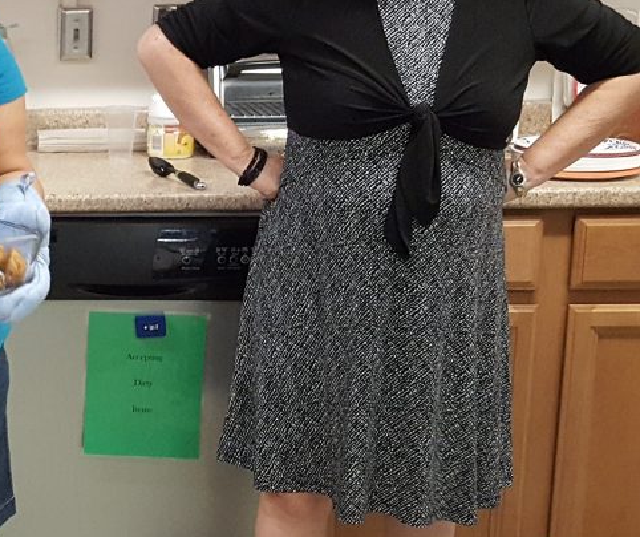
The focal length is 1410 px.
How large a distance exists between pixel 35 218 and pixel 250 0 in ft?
1.95

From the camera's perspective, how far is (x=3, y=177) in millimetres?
1780

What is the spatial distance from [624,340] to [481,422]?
21.4 inches

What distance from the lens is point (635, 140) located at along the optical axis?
9.25 ft

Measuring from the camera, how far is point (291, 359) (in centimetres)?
217

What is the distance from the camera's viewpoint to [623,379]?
2677mm

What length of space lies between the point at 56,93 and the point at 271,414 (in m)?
1.08

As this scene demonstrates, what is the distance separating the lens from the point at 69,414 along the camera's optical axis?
2525 mm

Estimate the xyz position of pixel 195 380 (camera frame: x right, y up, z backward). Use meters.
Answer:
(-0.22, -0.20, -2.53)

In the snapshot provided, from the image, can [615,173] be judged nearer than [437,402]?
No

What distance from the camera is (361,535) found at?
8.81 feet

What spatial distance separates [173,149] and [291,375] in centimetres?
77

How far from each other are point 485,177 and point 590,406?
2.38 ft

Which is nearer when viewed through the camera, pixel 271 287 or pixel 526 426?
pixel 271 287

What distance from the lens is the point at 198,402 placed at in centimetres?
254

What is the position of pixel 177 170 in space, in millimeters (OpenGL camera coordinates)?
(-268, 183, -2631)

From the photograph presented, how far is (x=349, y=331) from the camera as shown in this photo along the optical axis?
6.98 ft

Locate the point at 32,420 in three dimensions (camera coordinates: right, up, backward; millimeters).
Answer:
(-518, -275, -2522)

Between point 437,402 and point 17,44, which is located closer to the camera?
point 437,402

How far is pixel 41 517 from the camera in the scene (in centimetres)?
258

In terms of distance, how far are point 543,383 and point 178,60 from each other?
3.16 feet
